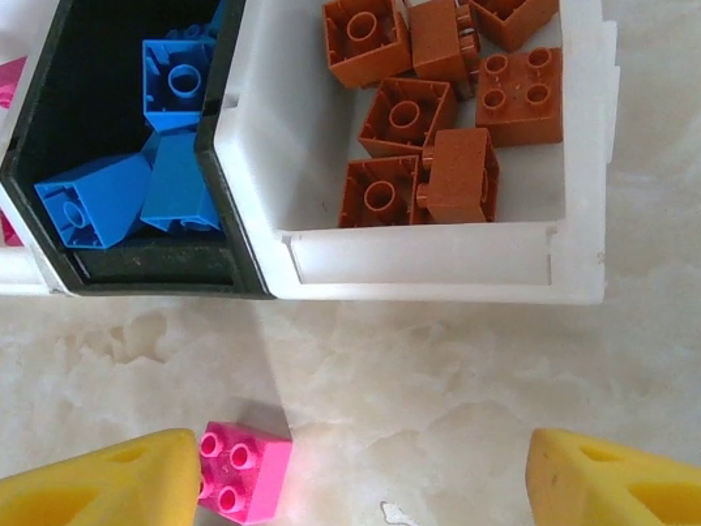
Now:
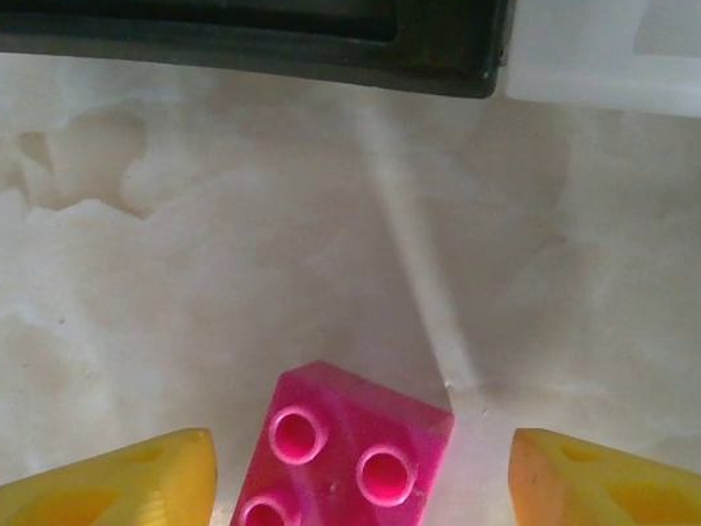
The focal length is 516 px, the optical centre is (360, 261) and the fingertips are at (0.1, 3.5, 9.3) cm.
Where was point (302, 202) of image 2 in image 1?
[230, 348]
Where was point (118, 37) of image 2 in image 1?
[147, 290]
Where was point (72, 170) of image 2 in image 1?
[133, 343]
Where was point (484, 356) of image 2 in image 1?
[305, 411]
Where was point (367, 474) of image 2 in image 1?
[234, 456]
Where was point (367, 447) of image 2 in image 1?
[234, 445]
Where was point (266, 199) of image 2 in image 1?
[216, 348]
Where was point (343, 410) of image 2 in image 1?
[230, 433]
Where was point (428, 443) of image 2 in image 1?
[262, 443]
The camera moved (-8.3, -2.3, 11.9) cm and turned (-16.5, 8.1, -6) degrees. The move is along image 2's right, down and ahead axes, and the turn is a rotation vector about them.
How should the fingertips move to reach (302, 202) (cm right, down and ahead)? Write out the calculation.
Match in image 1: (230, 348)
Lens distortion: small
Corrected for the turn = (230, 348) rotated by (16.5, -8.1, 6) degrees = (148, 180)
Shift in x = 148 - 302 = -154 px
Pixels from centre = 148 - 360 = -212 px
Depth = (focal length * move right - pixels from centre * move ahead) / shift = (516 * (-8.3) - (-212) * 11.9) / (-154) = (-4282.8 - (-2522.8)) / (-154) = -1760 / (-154) = 11.4 cm
Right of the camera = (x - centre x) * depth / focal length = (302 - 360) * 11.4 / 516 = -1.3 cm
Down from the camera = (y - centre y) * depth / focal length = (202 - 261) * 11.4 / 516 = -1.3 cm
From the fingertips = (right, down, depth) - fingertips = (-1.3, -1.3, 11.4) - (0.1, 3.5, 9.3) = (-1.4, -4.8, 2.1) cm
Would the fingertips close on that exact spot? no
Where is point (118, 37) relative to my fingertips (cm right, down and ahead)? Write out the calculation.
Match in image 1: (147, 290)
Lens distortion: too large to triangulate
Estimated depth ≈ 9.1 cm
Right of the camera = (x - centre x) * depth / focal length = (118 - 360) * 9.1 / 516 = -4.3 cm
Down from the camera = (y - centre y) * depth / focal length = (37 - 261) * 9.1 / 516 = -4.0 cm
From the fingertips = (right, down, depth) - fingertips = (-4.3, -4.0, 9.1) - (0.1, 3.5, 9.3) = (-4.4, -7.5, -0.2) cm
Would the fingertips close on that exact spot? no
